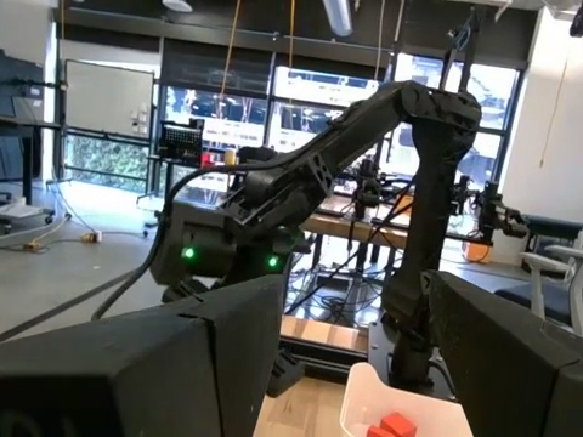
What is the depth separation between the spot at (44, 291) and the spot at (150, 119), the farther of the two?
2.12 m
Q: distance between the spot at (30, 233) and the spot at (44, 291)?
1.16 m
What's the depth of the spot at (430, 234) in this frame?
0.51 m
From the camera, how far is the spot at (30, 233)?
3.45 m
